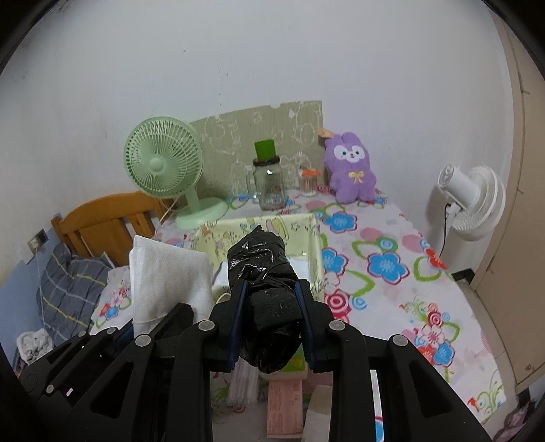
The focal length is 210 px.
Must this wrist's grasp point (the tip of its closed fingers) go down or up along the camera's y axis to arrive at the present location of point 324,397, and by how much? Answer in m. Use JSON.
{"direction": "down", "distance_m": 0.144}

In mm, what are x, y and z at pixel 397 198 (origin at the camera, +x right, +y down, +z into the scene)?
(478, -132, 683)

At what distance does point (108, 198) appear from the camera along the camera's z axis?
2.219 ft

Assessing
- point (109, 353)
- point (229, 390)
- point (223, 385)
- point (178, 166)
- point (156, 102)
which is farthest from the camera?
point (156, 102)

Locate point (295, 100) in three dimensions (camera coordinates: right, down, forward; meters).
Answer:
(0.073, -0.396, 0.532)

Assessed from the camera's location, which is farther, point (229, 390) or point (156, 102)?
point (156, 102)

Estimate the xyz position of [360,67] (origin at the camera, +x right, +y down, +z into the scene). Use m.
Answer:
(0.275, -0.509, 0.447)

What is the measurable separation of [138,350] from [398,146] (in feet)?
2.60

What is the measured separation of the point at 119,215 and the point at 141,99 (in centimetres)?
48.6

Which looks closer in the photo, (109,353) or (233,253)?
(109,353)

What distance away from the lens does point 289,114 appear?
558mm

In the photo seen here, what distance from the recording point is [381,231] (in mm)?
417

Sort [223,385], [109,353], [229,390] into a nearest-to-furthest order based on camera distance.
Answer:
[109,353] < [229,390] < [223,385]

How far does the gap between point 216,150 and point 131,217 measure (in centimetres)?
46.3

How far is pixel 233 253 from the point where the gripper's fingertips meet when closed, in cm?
4.2

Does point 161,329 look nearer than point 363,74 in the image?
Yes

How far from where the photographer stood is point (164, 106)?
0.53 m

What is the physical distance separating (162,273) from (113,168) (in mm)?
816

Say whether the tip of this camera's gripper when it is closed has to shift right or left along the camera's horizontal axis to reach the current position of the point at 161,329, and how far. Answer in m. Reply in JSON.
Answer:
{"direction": "left", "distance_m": 0.061}

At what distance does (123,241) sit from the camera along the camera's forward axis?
80.2 cm

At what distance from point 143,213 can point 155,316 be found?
760 mm

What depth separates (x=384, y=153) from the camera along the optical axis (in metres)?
0.60

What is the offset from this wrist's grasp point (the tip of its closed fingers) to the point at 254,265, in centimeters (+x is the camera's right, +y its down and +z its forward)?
(-1.2, -1.6, 0.6)

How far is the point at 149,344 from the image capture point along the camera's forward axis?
63 mm

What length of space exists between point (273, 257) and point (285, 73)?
0.60m

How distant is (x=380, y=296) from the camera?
28.4cm

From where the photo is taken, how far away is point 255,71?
1.582 feet
